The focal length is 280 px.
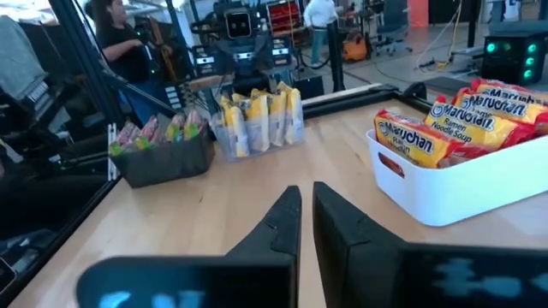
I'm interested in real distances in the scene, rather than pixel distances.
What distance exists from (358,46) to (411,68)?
0.98 meters

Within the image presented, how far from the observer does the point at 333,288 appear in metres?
0.07

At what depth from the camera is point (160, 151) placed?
21.11 inches

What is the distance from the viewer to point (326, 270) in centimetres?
7.9

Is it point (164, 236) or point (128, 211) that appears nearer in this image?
point (164, 236)

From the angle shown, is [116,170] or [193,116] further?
[116,170]

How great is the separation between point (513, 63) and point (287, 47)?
3.17 meters

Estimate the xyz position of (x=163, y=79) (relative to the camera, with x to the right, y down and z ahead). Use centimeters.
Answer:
(-79.1, -53.6, 201.3)

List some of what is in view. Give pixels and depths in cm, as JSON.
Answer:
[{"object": "person", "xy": [119, 43], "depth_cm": 178.4}, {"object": "white bin", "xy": [445, 184], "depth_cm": 28.2}]

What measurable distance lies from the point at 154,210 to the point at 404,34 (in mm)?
4842

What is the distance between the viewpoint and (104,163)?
29.65 inches

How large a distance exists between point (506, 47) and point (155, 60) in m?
3.19

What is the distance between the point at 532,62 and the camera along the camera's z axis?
2.54m

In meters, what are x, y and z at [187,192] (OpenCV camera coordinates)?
(-0.155, 0.072, 0.513)

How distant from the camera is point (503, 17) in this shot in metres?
3.08

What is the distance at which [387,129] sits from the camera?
35.5 cm

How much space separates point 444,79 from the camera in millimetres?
2966

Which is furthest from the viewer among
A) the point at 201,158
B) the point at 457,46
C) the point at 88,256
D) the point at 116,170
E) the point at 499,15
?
the point at 457,46
